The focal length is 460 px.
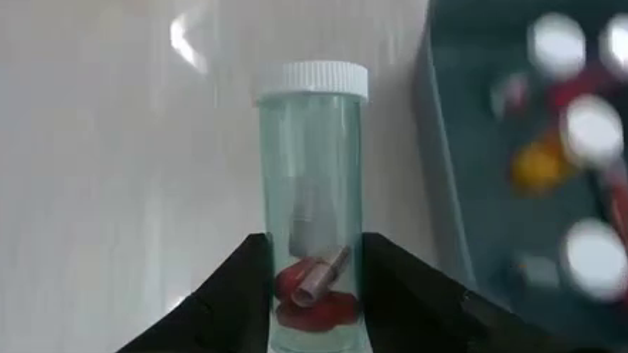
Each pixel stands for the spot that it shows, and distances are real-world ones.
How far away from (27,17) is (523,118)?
12.34 inches

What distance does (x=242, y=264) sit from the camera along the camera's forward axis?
86 millimetres

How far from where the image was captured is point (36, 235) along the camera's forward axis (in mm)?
233

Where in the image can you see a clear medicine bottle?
[312,211]

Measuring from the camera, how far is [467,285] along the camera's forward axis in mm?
208

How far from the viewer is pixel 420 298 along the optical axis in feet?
0.24

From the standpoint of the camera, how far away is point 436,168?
0.809 ft

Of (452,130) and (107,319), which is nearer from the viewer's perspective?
(107,319)

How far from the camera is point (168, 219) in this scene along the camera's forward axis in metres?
0.24

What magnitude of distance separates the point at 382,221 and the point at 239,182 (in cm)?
8.2

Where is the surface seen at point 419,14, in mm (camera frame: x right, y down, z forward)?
(70, -108, 315)

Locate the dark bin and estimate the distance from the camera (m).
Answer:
[493, 83], 0.298 m

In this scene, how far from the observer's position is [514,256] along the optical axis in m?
0.26

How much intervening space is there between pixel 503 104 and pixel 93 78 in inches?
9.62

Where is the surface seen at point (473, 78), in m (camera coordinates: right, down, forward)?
(0.099, -0.061, 0.297)

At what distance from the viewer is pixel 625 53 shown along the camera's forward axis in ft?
0.79

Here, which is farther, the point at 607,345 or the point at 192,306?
the point at 607,345

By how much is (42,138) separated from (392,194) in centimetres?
20.1

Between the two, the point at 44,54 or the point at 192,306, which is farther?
the point at 44,54
